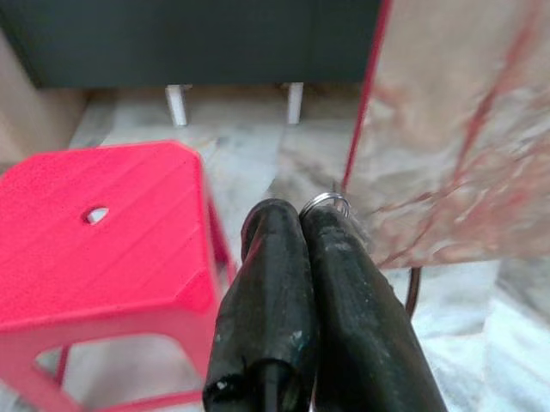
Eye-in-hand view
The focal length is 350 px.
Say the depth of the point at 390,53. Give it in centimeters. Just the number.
31.6
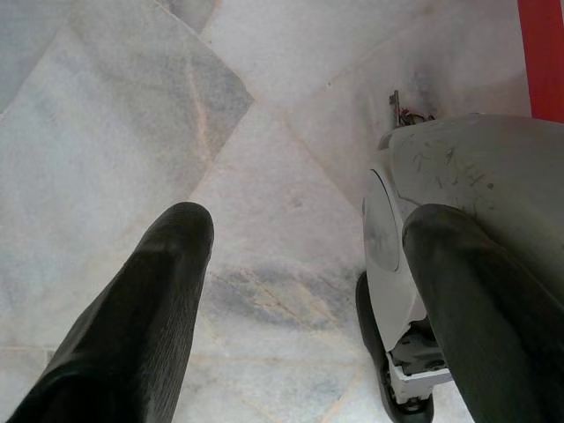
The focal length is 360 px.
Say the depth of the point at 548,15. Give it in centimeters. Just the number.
33.1
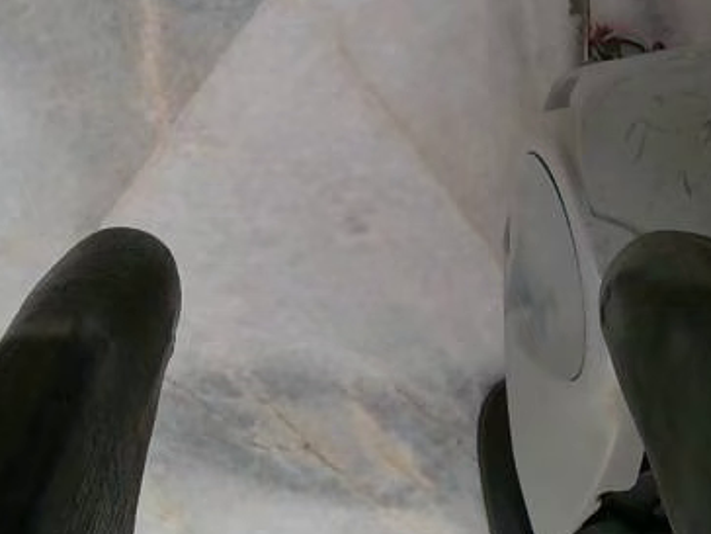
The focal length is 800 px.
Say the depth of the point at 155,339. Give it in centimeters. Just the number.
9.2
